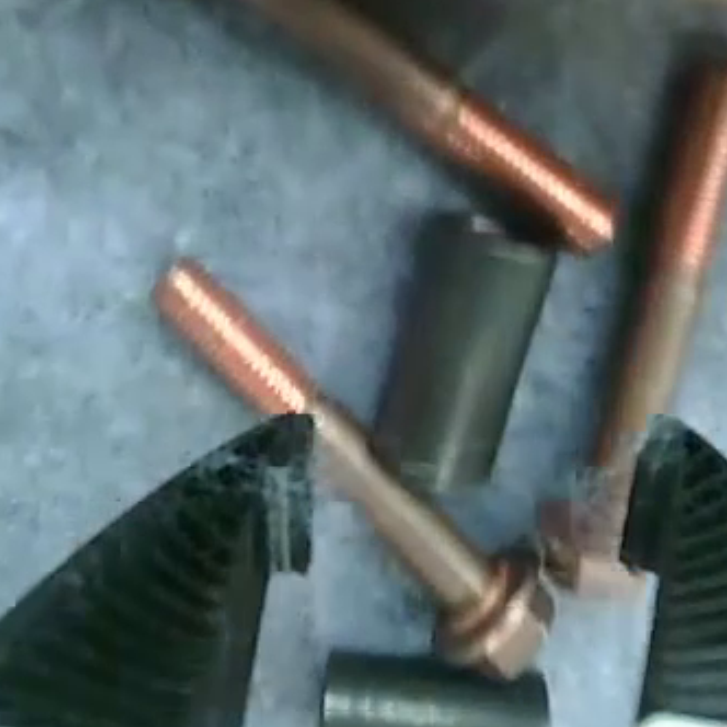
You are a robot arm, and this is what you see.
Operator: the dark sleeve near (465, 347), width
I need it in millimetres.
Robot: I'd estimate 18 mm.
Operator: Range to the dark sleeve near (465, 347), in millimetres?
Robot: 131 mm.
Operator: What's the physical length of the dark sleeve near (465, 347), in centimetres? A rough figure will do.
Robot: I'd say 4 cm.
